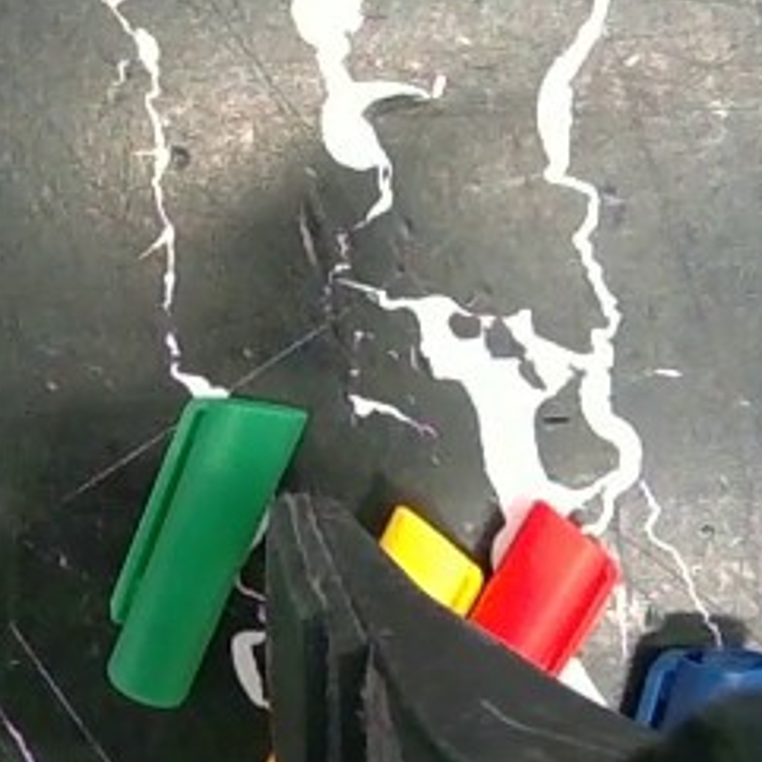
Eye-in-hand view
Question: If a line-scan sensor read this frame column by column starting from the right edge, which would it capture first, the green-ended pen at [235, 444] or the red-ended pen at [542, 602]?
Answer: The red-ended pen

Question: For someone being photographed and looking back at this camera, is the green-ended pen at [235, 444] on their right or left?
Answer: Right

